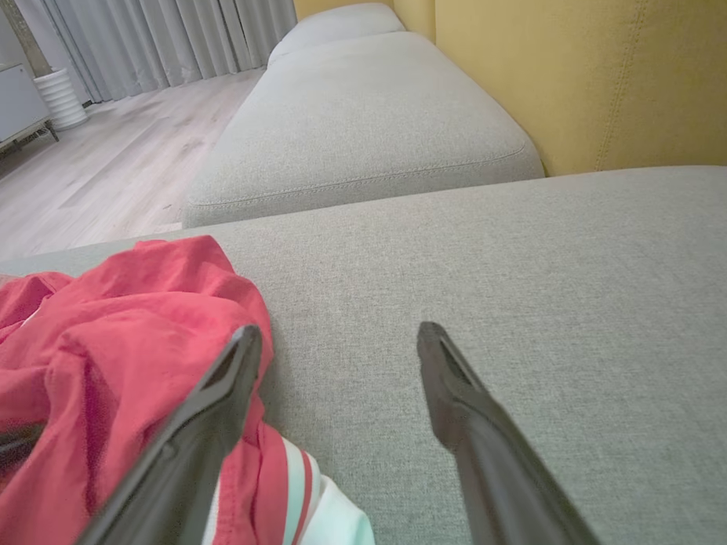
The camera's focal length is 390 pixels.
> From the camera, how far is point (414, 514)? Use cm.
Somewhere near 16.9 cm.
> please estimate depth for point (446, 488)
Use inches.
6.9 in from the camera.
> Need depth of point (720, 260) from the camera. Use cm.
I'd estimate 27.7 cm.
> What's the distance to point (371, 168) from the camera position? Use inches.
Close to 22.3 in.
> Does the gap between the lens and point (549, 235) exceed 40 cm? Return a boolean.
False
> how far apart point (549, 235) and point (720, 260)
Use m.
It comes to 0.109 m.
